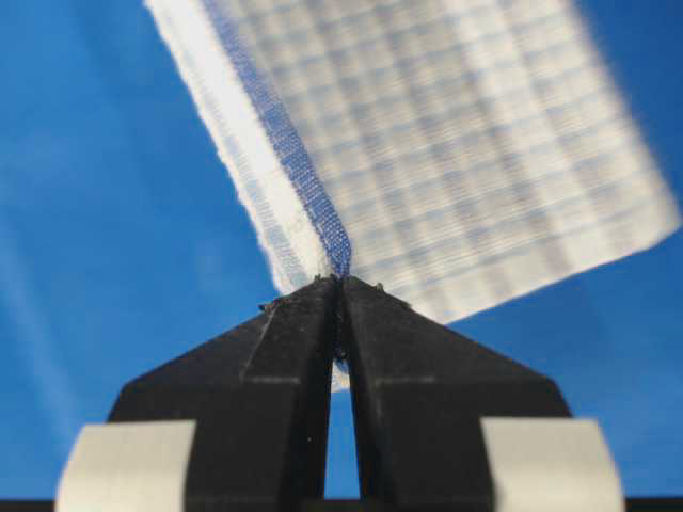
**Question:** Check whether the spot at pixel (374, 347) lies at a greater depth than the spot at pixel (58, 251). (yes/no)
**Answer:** no

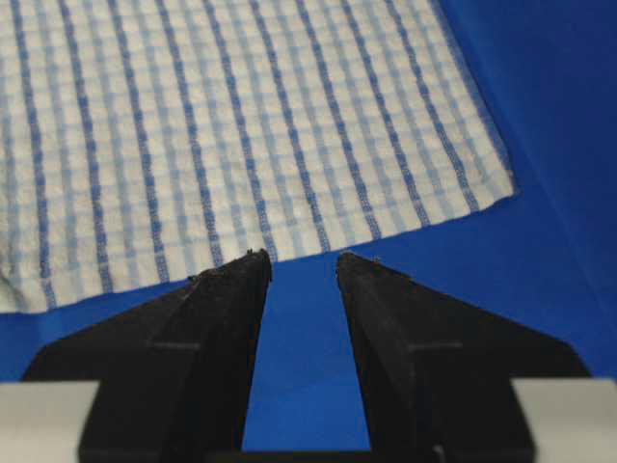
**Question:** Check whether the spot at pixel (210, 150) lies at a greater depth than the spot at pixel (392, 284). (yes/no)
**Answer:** yes

